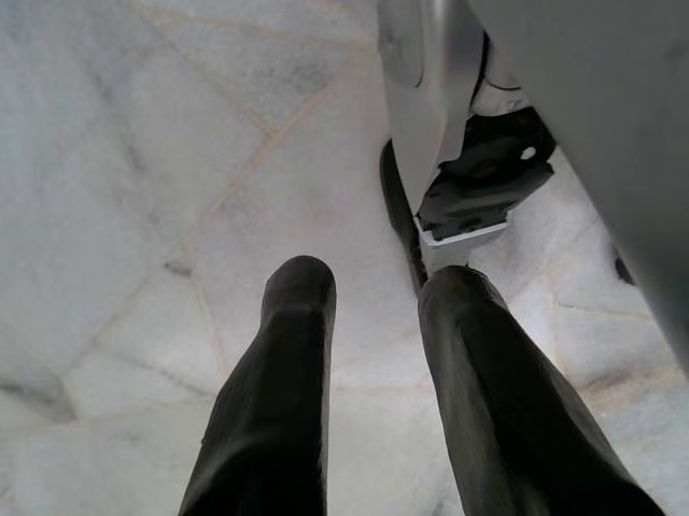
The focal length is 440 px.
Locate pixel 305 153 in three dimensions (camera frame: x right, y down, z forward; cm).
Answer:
(-5.1, -12.0, 48.8)

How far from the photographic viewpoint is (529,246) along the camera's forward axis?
0.502 metres

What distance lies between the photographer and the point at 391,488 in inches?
21.61

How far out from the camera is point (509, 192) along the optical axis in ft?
0.826

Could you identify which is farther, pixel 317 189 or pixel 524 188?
pixel 317 189

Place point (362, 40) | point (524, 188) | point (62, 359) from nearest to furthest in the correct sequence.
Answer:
point (524, 188) < point (362, 40) < point (62, 359)

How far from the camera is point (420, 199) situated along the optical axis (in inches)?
10.81

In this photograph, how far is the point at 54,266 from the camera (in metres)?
0.519

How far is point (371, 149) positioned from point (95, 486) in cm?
54.6

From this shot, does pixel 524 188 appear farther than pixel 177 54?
No

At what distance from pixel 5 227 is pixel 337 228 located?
39.3 centimetres

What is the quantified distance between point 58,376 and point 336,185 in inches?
16.36

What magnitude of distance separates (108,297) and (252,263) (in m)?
0.181

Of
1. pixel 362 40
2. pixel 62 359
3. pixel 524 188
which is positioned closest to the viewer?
pixel 524 188

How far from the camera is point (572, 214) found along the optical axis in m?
0.494

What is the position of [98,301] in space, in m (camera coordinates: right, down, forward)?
(-0.304, 0.049, 0.523)

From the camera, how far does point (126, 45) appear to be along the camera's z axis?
1.555 feet

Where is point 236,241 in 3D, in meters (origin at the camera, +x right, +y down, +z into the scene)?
(-0.133, -0.022, 0.507)

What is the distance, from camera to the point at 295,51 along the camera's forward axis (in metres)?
0.468

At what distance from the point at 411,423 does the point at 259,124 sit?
39.4 cm

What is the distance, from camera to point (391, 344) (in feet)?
1.711

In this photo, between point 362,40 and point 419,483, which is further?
point 419,483

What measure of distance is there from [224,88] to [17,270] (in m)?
0.332
